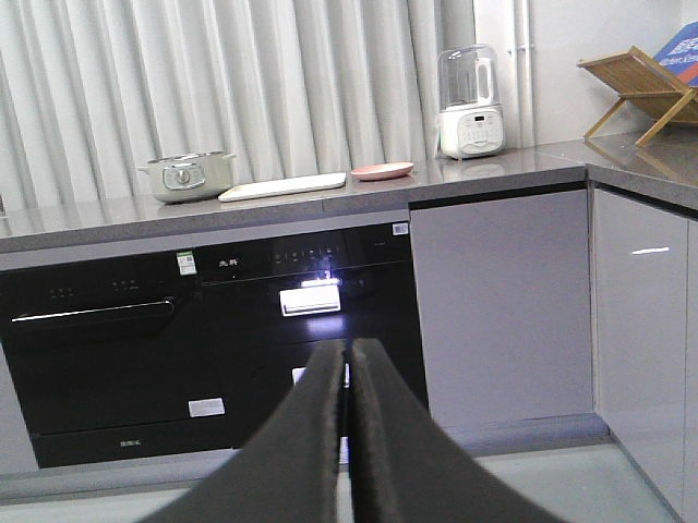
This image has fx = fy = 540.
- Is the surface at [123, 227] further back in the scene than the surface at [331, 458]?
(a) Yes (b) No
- (a)
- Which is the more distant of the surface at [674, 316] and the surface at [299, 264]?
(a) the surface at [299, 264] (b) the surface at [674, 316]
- (a)
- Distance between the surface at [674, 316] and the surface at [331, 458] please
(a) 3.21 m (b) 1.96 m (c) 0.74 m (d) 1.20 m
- (d)
